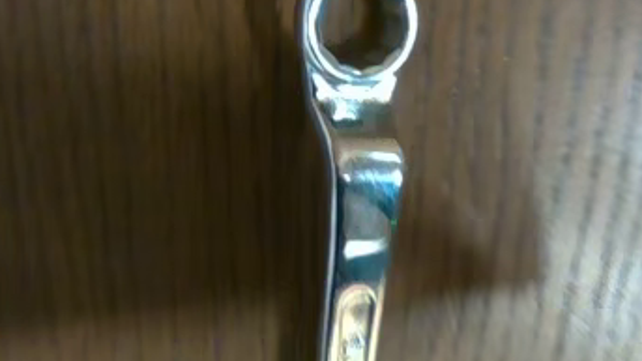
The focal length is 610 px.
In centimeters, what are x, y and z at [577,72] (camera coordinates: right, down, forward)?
(4.5, -1.9, 10.1)

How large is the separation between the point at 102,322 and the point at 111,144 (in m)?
0.036

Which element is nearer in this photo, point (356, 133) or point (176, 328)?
point (356, 133)

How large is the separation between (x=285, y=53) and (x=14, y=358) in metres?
0.082

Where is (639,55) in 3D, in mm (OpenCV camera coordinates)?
(56, -22, 99)

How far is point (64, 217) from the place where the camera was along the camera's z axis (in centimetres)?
11.9

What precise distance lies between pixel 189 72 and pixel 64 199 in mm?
34

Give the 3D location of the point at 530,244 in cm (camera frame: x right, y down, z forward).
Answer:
(4.0, 1.2, 11.1)

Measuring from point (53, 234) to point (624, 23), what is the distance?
0.359ft

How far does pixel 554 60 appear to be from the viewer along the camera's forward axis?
0.101 meters

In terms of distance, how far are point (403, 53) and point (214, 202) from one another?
0.045 m

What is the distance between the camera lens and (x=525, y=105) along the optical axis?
0.341ft

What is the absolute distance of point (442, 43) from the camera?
0.103 m

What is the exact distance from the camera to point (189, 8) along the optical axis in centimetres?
10.5

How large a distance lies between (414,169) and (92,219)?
0.196ft

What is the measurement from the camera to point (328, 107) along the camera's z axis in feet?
0.319

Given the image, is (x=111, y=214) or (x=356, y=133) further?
(x=111, y=214)

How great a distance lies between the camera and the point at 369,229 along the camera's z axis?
9.8cm

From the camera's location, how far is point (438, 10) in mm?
101

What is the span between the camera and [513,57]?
0.102m
